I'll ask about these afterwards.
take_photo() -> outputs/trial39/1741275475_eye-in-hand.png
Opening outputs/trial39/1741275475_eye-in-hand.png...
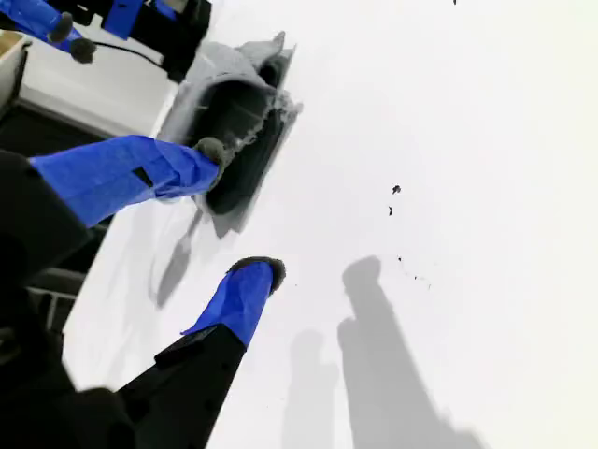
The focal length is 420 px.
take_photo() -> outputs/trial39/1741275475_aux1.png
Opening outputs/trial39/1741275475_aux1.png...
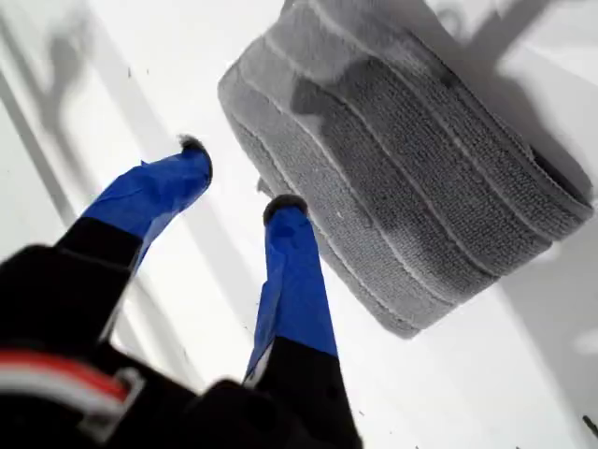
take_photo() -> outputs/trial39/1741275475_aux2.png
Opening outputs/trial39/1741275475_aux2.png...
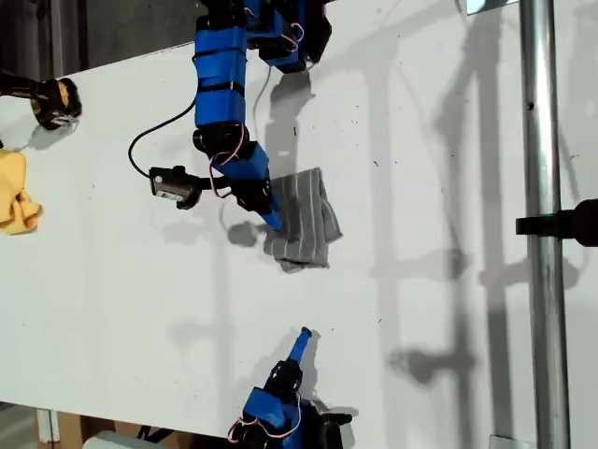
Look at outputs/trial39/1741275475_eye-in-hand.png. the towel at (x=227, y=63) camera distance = 24 centimetres
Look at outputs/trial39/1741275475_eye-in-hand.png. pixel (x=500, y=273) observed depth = 11 centimetres
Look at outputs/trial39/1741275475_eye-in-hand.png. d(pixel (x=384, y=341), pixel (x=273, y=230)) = 9 centimetres
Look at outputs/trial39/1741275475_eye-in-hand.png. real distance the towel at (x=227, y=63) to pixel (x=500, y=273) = 19 centimetres
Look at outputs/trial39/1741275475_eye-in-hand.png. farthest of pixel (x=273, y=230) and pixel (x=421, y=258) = pixel (x=273, y=230)
